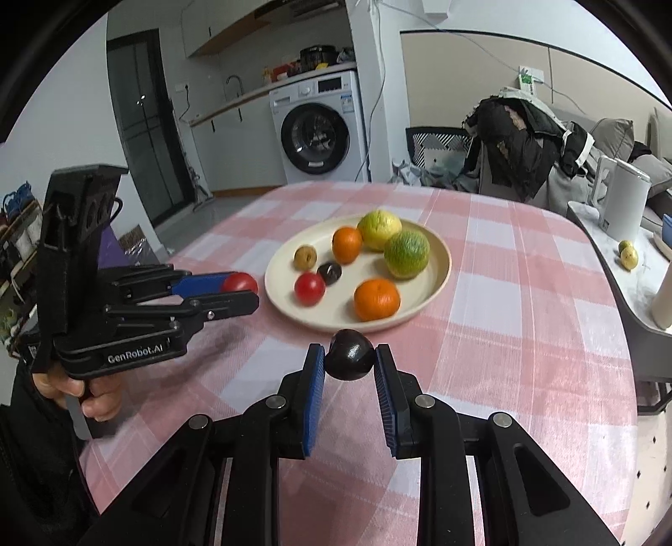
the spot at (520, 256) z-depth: 27.5 centimetres
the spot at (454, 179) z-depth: 148.2 centimetres
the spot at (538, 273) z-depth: 24.7 centimetres
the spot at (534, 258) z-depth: 26.8 centimetres
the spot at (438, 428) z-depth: 6.3 centimetres
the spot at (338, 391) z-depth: 18.5 centimetres
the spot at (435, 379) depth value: 17.9 centimetres
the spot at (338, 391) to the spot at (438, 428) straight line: 13.1 centimetres
